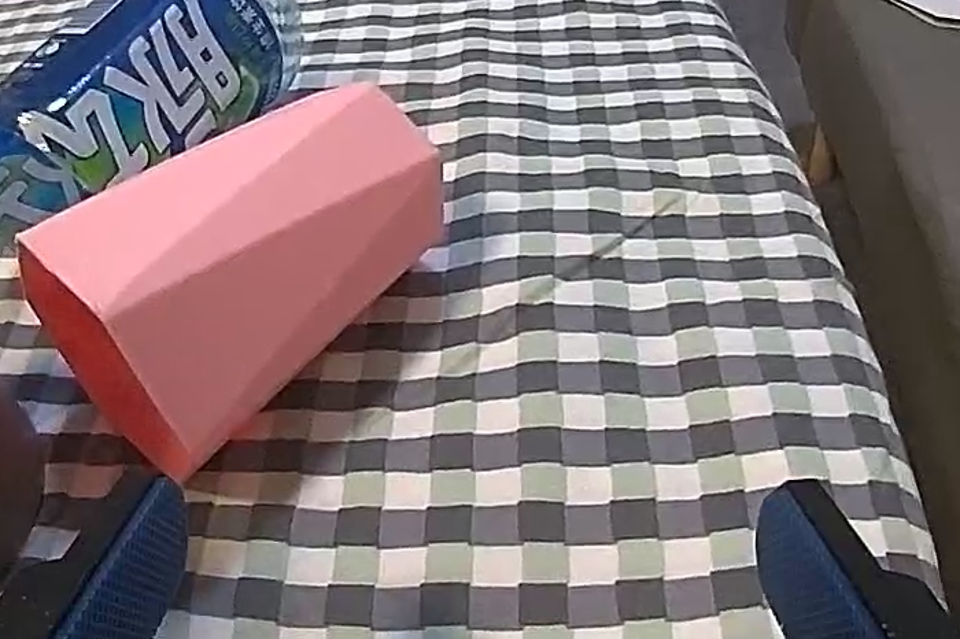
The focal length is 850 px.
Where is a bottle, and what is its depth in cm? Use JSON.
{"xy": [128, 102], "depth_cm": 21.0}
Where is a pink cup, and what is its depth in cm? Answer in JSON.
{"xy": [231, 266], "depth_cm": 16.8}
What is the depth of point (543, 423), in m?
0.193
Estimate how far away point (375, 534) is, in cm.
17.7
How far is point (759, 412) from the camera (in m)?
0.189
